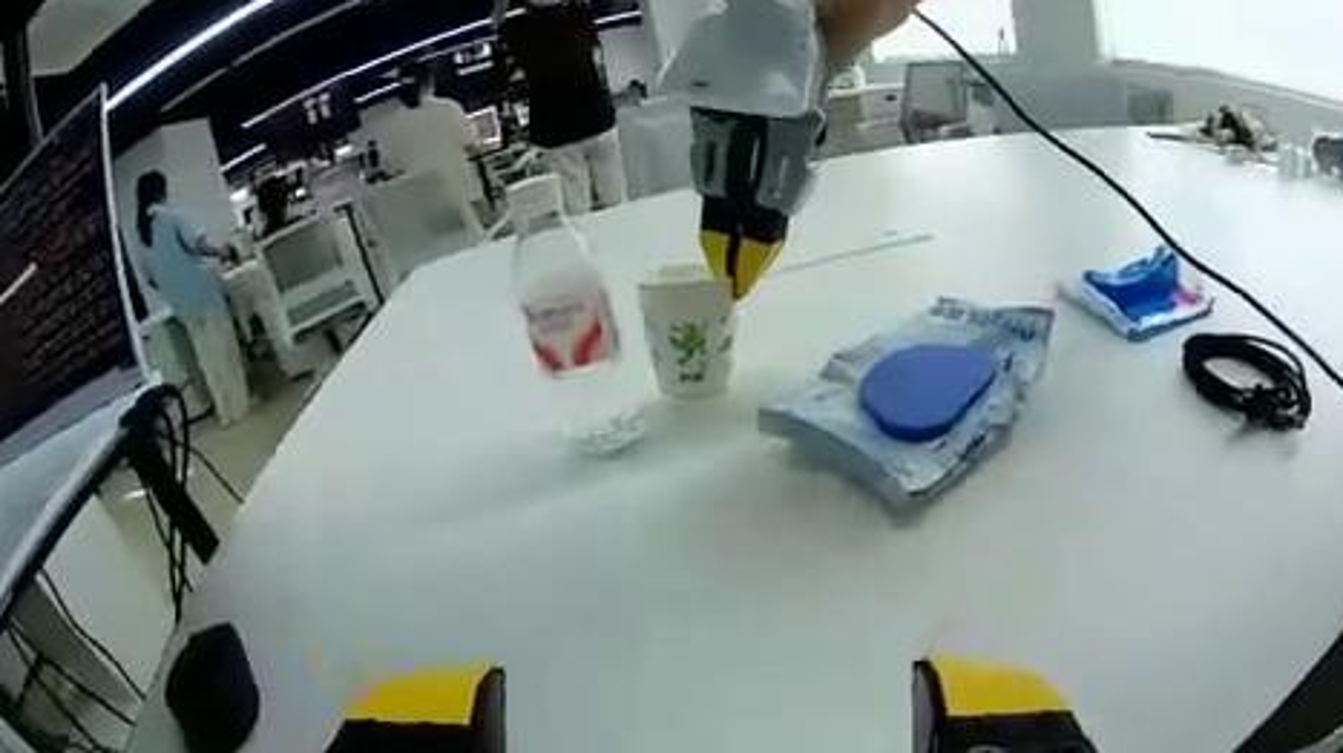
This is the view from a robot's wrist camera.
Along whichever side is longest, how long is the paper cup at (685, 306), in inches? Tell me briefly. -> The true length of the paper cup at (685, 306), not its pixel size, is 3.5 inches.
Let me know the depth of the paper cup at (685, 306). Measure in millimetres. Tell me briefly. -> Looking through the camera, the paper cup at (685, 306) is about 379 millimetres away.
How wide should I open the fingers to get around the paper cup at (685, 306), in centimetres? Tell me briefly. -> Width-wise, the paper cup at (685, 306) comes in at 5.8 centimetres.
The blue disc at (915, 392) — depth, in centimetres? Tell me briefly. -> From the lens, the blue disc at (915, 392) is about 35.6 centimetres away.
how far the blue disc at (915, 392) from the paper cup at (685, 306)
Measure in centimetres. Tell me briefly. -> The distance from the blue disc at (915, 392) to the paper cup at (685, 306) is 15.3 centimetres.
